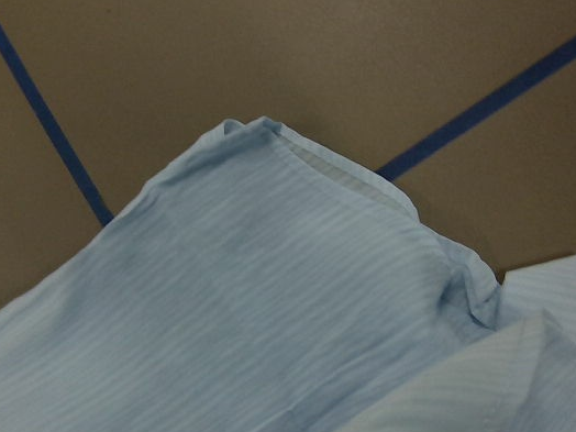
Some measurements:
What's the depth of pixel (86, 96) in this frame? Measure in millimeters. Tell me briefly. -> Somewhere near 322 millimeters.
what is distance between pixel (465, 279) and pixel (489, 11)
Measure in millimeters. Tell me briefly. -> My estimate is 144 millimeters.
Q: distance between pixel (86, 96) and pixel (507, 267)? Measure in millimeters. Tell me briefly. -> They're about 270 millimeters apart.
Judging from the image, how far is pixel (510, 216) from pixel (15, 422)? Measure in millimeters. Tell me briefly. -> It comes to 313 millimeters.
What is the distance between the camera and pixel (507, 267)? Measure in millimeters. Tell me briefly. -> I'd estimate 269 millimeters.
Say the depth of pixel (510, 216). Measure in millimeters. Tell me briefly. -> Looks like 270 millimeters.
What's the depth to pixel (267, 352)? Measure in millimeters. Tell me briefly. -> Roughly 289 millimeters.
